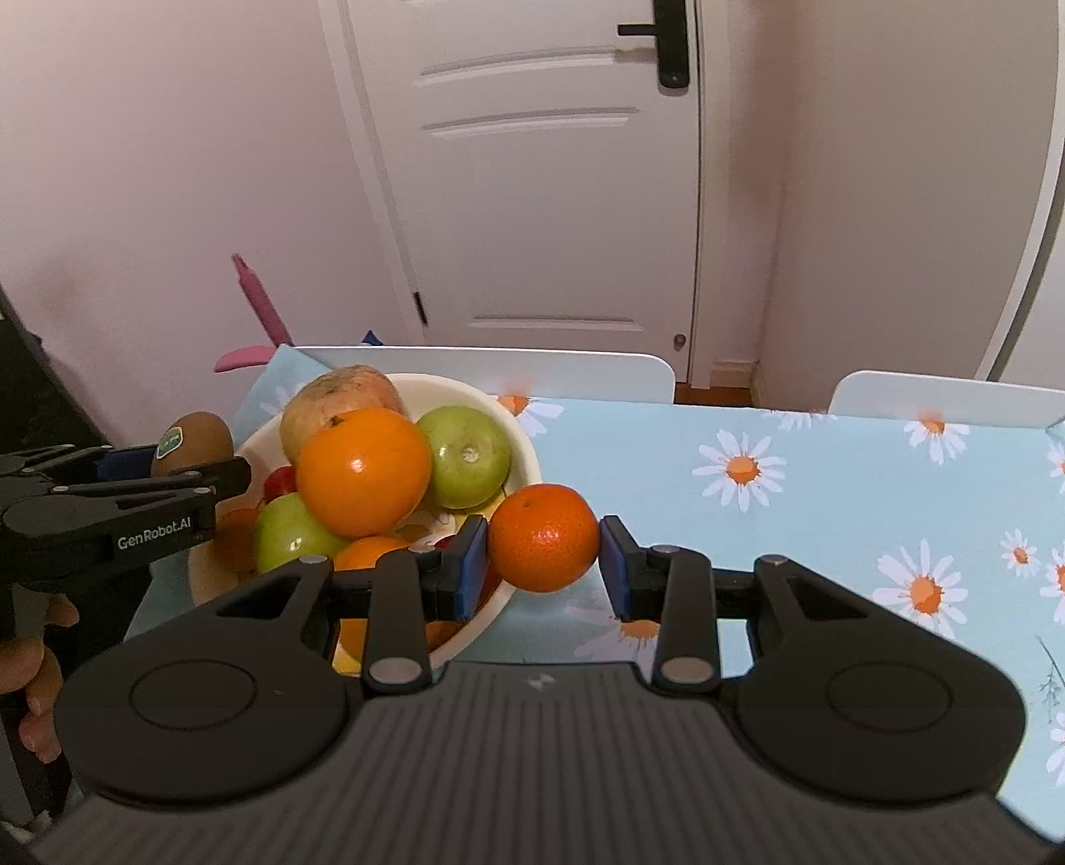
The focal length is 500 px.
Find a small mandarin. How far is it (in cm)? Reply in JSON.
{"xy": [543, 546], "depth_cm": 12.6}
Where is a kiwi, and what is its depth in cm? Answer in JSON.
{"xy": [194, 440], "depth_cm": 19.7}
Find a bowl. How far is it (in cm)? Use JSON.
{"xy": [526, 460], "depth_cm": 24.3}
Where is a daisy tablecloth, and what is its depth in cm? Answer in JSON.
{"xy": [833, 480], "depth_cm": 24.7}
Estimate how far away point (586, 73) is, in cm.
86.6
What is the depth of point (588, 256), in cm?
118.5
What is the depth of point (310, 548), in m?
0.20
